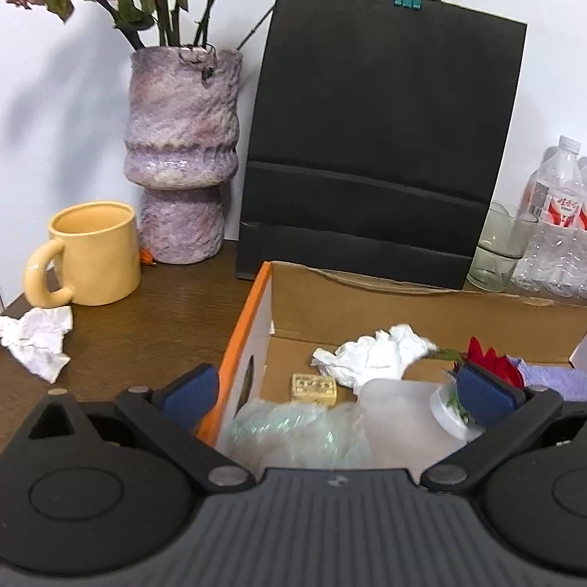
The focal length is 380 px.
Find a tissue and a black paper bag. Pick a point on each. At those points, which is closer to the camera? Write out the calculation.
Tissue: pixel (386, 355), depth: about 26.6 cm
Black paper bag: pixel (383, 109), depth: about 32.7 cm
Compare the depths: 26.6 < 32.7
Answer: tissue
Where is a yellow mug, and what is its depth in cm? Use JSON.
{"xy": [91, 247], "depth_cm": 27.7}
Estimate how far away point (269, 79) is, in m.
0.312
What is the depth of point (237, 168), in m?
0.395
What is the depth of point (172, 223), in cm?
37.4
